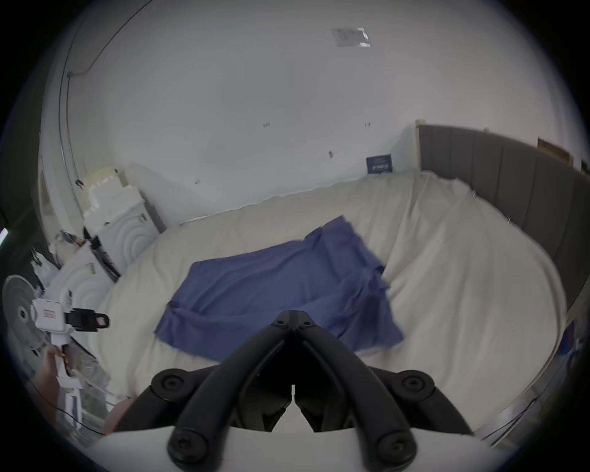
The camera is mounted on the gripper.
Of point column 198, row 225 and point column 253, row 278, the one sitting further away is point column 198, row 225.
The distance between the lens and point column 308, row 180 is 111.2 centimetres.
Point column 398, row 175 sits 85.0 centimetres from the camera.
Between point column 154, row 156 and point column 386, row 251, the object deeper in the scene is point column 154, row 156.
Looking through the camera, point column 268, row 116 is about 90.6 centimetres away.
